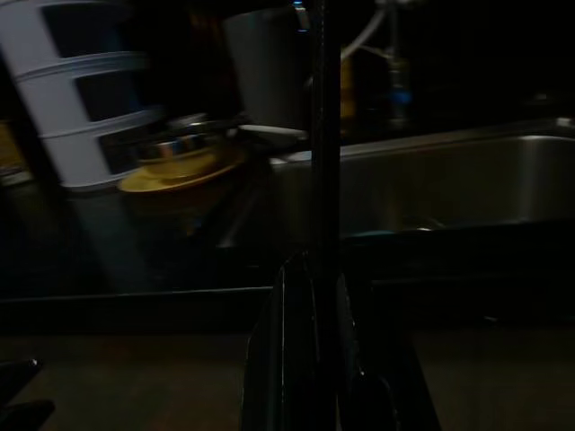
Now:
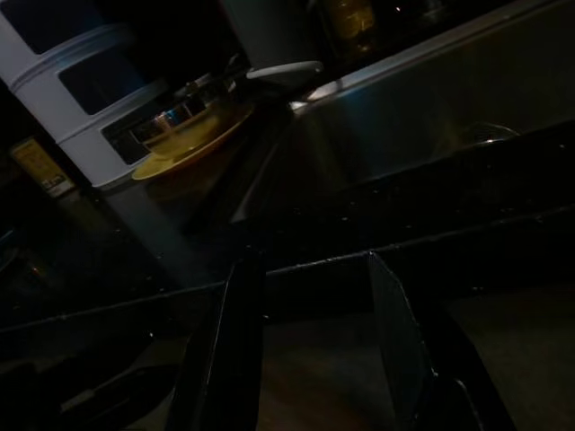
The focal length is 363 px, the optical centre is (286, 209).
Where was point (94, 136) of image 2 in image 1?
[87, 142]
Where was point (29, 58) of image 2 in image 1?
[48, 58]
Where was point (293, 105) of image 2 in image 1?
[273, 160]
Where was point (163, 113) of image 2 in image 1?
[169, 142]
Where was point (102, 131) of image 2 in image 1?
[97, 139]
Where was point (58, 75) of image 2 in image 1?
[74, 80]
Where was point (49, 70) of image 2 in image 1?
[65, 73]
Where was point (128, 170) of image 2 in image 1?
[109, 179]
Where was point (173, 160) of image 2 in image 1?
[160, 181]
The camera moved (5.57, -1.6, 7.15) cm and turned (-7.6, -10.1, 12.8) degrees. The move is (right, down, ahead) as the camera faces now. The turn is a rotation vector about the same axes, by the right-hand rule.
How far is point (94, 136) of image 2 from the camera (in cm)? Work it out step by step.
Match in image 1: (87, 142)
Lens distortion: small
Without the rotation = (87, 142) rotated by (7.6, 10.1, -12.8) degrees = (145, 136)
Parallax in x = 145 - 94 = 51 px
Pixels from centre = 145 - 286 = -141 px
Depth = (focal length × move right - pixels from centre × move ahead) / parallax = (363 × 5.57 - (-141) × 7.15) / 51 = (2021.91 - (-1008.15)) / 51 = 3030.06 / 51 = 59.4 cm
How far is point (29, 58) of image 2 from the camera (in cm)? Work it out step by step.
Match in image 1: (48, 58)
Lens distortion: small
Without the rotation = (48, 58) rotated by (7.6, 10.1, -12.8) degrees = (91, 66)
Parallax in x = 91 - 29 = 62 px
Pixels from centre = 91 - 286 = -195 px
Depth = (focal length × move right - pixels from centre × move ahead) / parallax = (363 × 5.57 - (-195) × 7.15) / 62 = (2021.91 - (-1394.25)) / 62 = 3416.16 / 62 = 55.1 cm
